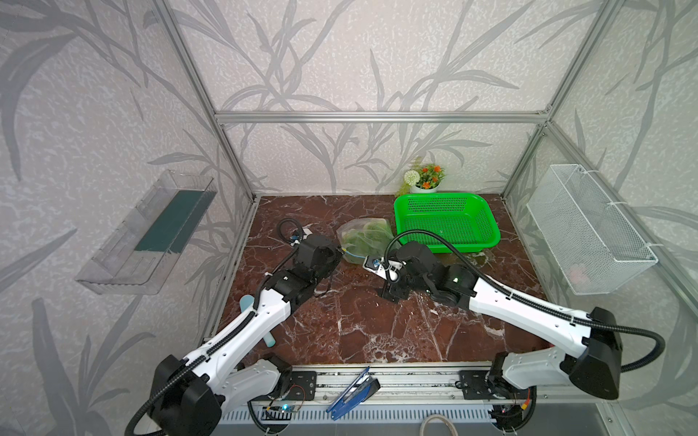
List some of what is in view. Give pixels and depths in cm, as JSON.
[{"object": "white wire basket", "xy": [597, 247], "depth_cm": 63.7}, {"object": "small flower pot", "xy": [414, 189], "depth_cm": 110.5}, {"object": "blue clip tool", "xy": [365, 383], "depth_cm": 73.3}]
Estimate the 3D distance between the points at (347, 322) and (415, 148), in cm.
71.8
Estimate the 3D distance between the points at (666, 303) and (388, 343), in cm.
68.3
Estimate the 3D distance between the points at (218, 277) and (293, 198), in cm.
44.0
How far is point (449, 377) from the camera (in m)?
0.782
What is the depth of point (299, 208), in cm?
118.6
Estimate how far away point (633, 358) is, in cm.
68.5
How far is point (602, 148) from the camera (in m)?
0.775
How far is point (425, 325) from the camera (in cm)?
85.9
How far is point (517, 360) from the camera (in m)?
0.613
